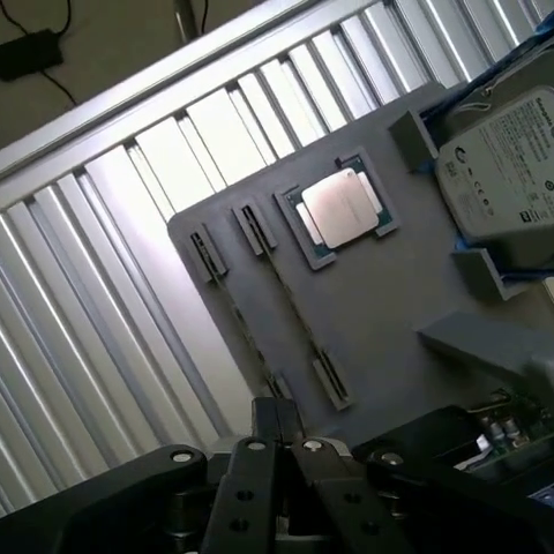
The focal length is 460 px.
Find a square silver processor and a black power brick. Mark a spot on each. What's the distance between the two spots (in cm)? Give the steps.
Square silver processor: pixel (339, 212), depth: about 28.8 cm
Black power brick: pixel (24, 52), depth: about 114.0 cm
Gap across the image: about 80.8 cm
Depth gap = 114.0 - 28.8 = 85.2 cm
Total distance = sqrt(gap across the image^2 + depth gap^2) = sqrt(80.8^2 + 85.2^2) = 117.4 cm
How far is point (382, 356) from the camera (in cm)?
30.4
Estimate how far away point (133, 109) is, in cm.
31.6
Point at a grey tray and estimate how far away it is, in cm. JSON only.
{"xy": [411, 301], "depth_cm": 30.3}
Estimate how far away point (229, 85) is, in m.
0.311
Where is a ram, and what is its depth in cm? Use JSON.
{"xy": [294, 304], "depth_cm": 30.2}
